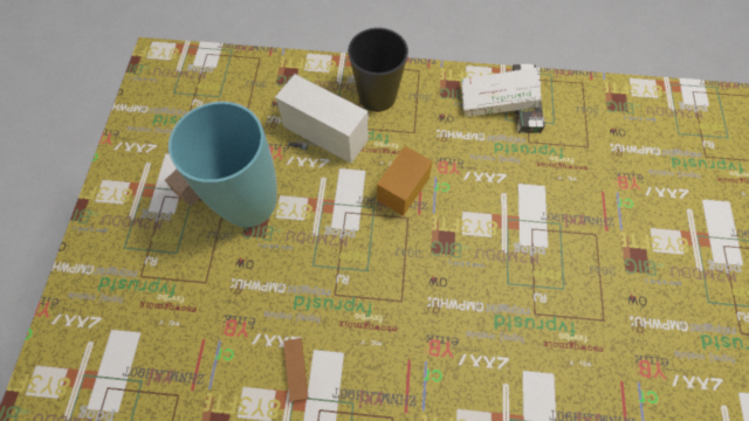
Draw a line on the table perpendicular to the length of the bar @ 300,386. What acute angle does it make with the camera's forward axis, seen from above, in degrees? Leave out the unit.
80
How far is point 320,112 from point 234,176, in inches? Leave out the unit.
6.6
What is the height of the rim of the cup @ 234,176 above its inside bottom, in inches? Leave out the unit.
5.6
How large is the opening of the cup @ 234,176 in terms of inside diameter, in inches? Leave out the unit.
3.5
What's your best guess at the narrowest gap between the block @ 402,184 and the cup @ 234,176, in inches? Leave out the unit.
4.7
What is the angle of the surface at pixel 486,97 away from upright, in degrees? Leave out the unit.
76
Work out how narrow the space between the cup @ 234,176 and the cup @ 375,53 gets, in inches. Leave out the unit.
5.8
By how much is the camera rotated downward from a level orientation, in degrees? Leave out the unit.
66
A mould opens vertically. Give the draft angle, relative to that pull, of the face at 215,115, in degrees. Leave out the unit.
0
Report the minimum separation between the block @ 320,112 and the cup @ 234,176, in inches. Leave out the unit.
2.8
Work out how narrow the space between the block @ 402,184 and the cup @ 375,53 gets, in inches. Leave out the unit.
3.2
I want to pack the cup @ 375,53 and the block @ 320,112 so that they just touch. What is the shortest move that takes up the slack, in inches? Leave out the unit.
1.3
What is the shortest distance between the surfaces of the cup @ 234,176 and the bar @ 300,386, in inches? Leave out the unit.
5.7
